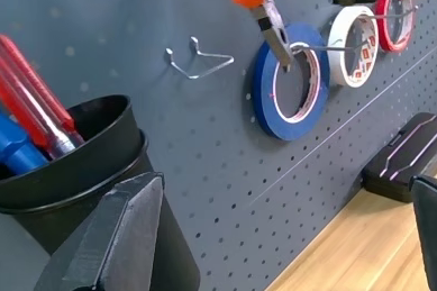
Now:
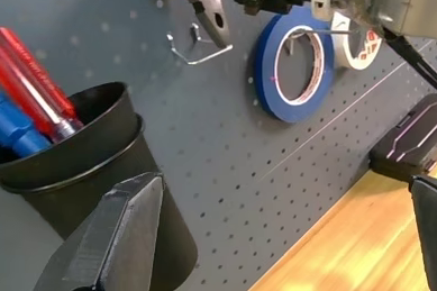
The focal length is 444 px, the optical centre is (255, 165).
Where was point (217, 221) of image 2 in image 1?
[213, 242]
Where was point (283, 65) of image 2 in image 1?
[281, 82]
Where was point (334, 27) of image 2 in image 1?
[330, 44]
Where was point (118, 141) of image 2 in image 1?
[124, 157]
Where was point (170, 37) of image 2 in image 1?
[169, 51]
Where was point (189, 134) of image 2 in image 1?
[186, 151]
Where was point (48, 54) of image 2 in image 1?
[42, 65]
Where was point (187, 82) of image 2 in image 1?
[185, 97]
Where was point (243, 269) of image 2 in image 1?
out of view
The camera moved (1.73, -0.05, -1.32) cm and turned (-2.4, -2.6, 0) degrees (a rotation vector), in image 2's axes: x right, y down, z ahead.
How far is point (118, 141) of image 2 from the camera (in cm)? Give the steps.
Match in image 1: (124, 157)
Lens distortion: small
Corrected for the turn = (124, 157) rotated by (2.4, 2.6, 0) degrees = (145, 139)
Shift in x = 145 - 118 = 27 px
Pixels from centre = 145 - 255 = -110 px
Depth = (focal length · move right - pixels from centre · move ahead) / shift = (444 · 1.73 - (-110) · (-1.32)) / 27 = (768.12 - 145.2) / 27 = 622.92 / 27 = 23.1 cm
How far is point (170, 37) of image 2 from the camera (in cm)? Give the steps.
Match in image 1: (169, 51)
Lens distortion: small
Corrected for the turn = (169, 51) rotated by (2.4, 2.6, 0) degrees = (189, 32)
Shift in x = 189 - 170 = 19 px
Pixels from centre = 189 - 255 = -66 px
Depth = (focal length · move right - pixels from centre · move ahead) / shift = (444 · 1.73 - (-66) · (-1.32)) / 19 = (768.12 - 87.12) / 19 = 681 / 19 = 35.8 cm
